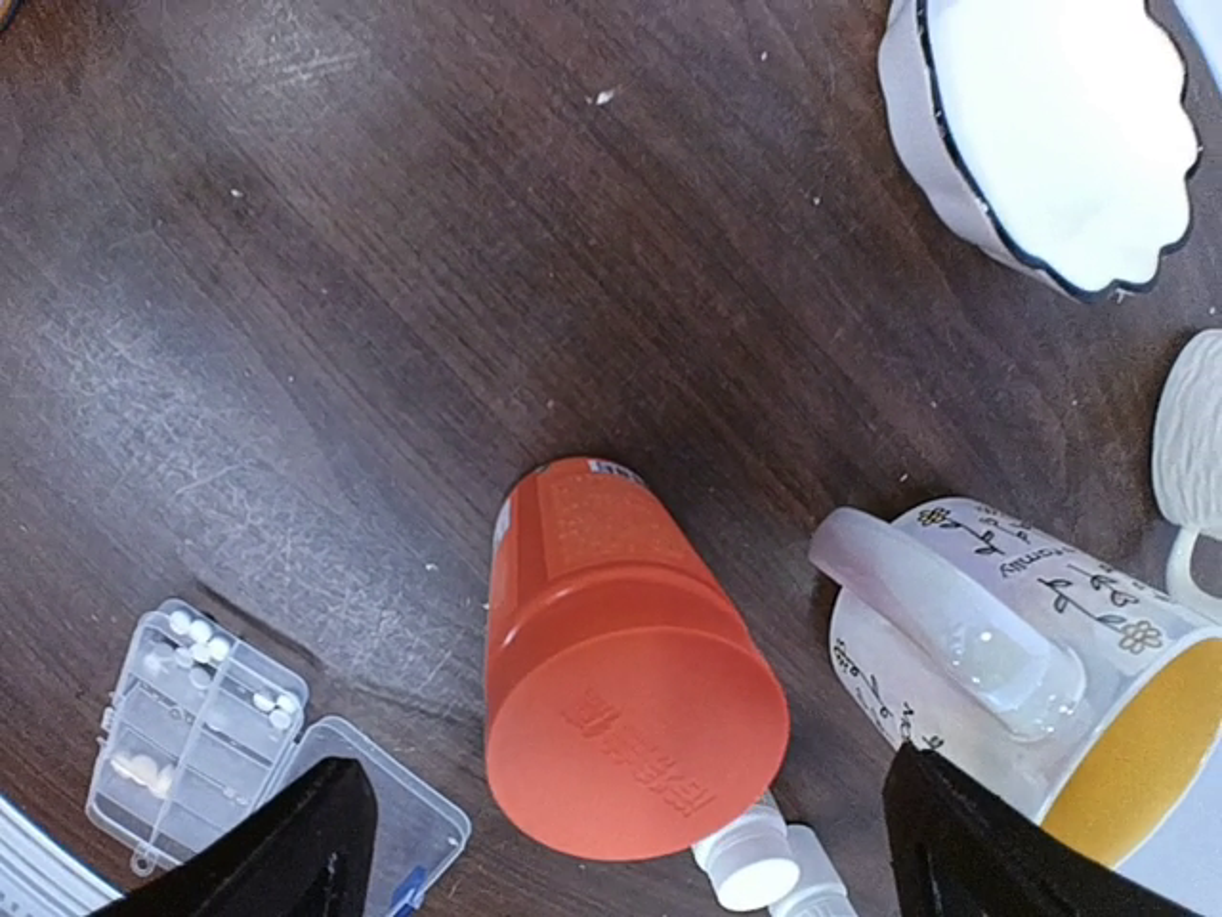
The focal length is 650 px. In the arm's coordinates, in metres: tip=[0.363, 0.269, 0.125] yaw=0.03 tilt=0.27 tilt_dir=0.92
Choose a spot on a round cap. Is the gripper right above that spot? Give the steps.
Round cap: pixel (642, 736)
Where the gripper would land: (624, 778)
Gap right in the picture: about 0.003 m
Gap up in the picture: about 0.009 m
Picture right, in the arm's axes = (cos(yaw), sin(yaw)) = (cos(0.03), sin(0.03)) = (1.000, 0.030)
Picture up, in the arm's axes = (-sin(yaw), cos(yaw)) = (-0.030, 1.000)
Move = gap right * picture right + gap up * picture up = 0.003 * (1.000, 0.030) + 0.009 * (-0.030, 1.000) = (0.003, 0.009) m
Goal = tip + move = (0.363, 0.269) + (0.003, 0.009) = (0.366, 0.278) m
Length of the move = sqrt(0.003^2 + 0.009^2) = 0.009 m
Lined up (within 0.02 m)? 0.009 < 0.02, so yes
